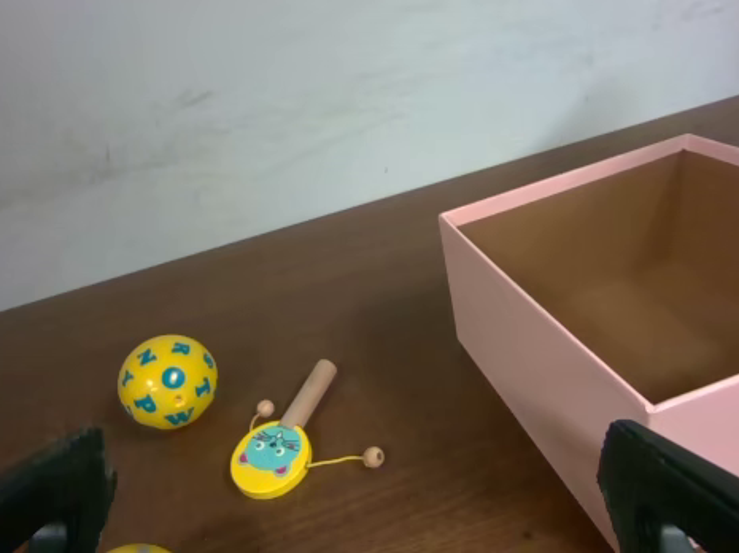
Taking horizontal pixel position as a number rising toward the right, does the wooden handle score higher than the one-eyed yellow ball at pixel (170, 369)? -> yes
From the viewpoint of someone looking back toward the camera, is the wooden handle left of the one-eyed yellow ball? -> yes
